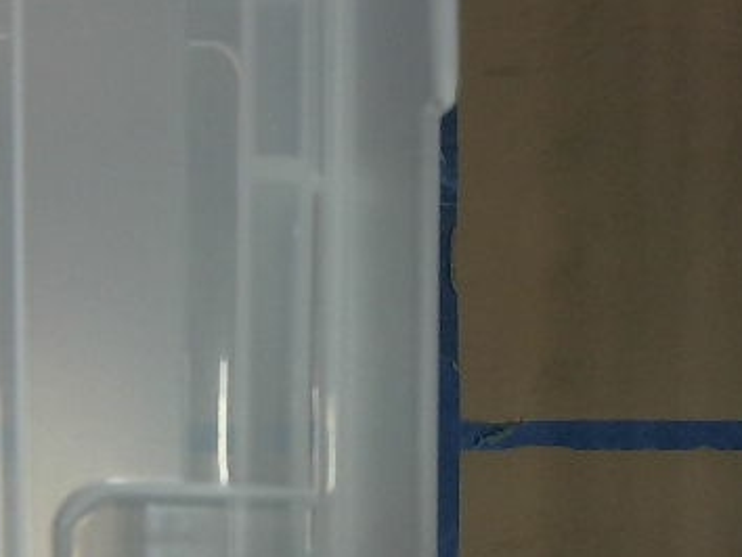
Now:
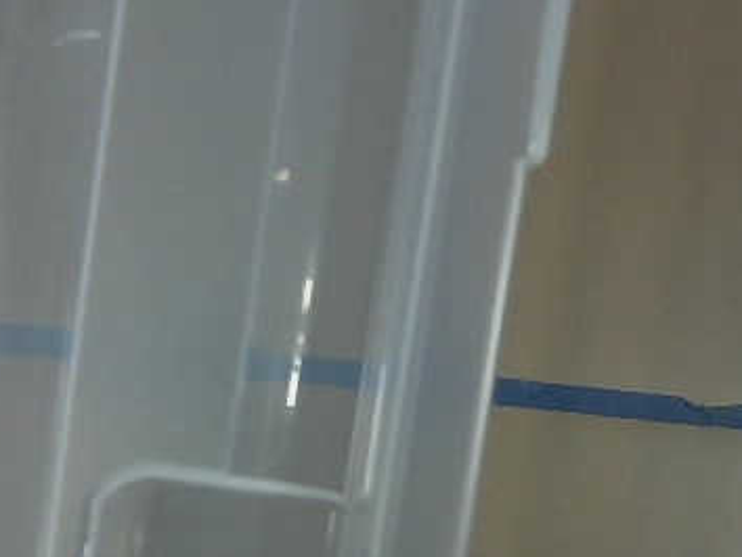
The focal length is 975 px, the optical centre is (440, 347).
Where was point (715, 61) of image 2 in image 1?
out of view
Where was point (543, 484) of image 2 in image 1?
out of view
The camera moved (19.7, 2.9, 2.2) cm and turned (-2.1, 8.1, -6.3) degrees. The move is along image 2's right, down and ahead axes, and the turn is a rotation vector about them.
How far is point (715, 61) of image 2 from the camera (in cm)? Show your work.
Match in image 1: out of view, so can't triangulate
Estimated depth ≈ 34.6 cm
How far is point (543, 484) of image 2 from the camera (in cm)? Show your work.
Match in image 1: out of view, so can't triangulate
Estimated depth ≈ 35.1 cm
